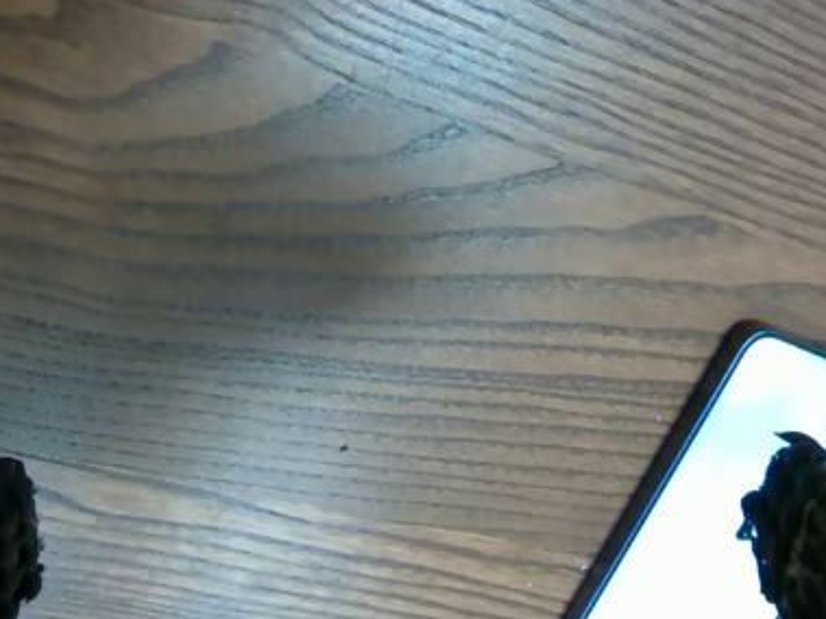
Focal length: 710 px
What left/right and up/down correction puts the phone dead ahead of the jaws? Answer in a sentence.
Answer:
Jog 4.0 inches right and 5.5 inches down.
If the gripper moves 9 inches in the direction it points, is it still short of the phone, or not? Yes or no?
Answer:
no
